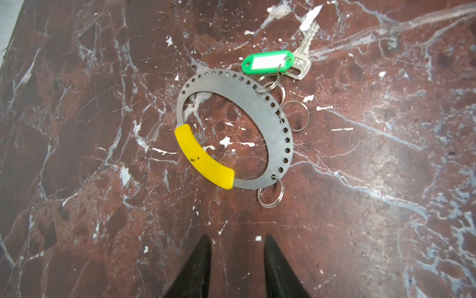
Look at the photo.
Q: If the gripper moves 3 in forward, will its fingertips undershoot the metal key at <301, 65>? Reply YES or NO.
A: YES
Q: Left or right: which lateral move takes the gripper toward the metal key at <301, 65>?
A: right
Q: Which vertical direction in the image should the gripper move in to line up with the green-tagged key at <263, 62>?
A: up
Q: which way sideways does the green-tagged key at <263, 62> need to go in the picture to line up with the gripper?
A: left
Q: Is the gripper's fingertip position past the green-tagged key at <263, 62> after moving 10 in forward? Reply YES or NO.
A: YES
